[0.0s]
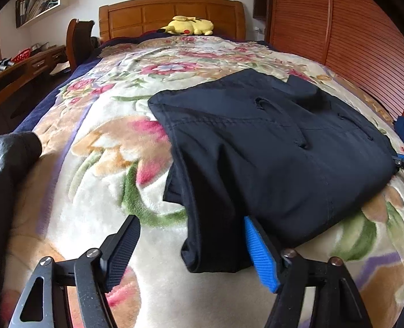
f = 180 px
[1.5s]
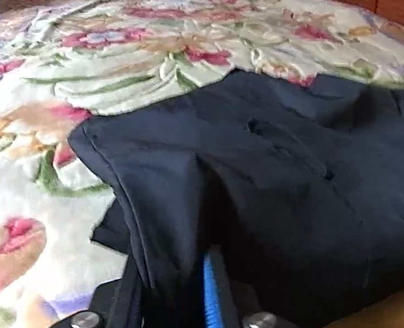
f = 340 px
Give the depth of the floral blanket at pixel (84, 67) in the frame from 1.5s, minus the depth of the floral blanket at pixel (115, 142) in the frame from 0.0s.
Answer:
305 millimeters
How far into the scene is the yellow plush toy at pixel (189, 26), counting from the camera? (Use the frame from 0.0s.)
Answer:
1136 millimeters
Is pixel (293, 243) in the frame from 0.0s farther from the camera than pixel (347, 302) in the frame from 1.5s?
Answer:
No
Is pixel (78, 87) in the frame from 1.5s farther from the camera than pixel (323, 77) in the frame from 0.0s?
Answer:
No
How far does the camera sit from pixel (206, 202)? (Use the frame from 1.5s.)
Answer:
126 millimeters
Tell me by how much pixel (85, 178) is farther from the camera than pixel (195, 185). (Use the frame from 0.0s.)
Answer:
64 millimeters
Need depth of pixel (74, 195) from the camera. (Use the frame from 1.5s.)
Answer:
267 millimeters
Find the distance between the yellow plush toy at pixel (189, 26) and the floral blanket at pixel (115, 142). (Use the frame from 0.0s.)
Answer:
1448 millimeters
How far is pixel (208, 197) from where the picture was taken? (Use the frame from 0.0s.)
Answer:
103 millimeters
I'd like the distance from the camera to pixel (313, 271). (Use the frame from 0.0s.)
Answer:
57 millimeters
